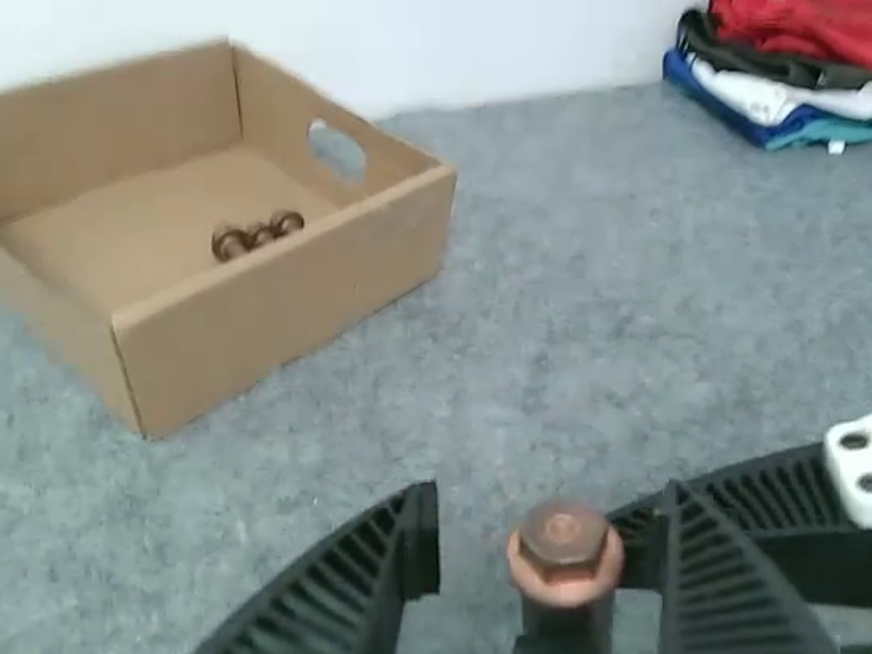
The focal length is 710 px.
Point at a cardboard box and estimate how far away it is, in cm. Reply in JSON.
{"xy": [277, 318], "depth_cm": 32.5}
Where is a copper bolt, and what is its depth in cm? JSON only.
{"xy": [564, 553], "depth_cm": 12.5}
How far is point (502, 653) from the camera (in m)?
0.266
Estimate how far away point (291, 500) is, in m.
0.297
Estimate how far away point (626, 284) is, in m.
0.440
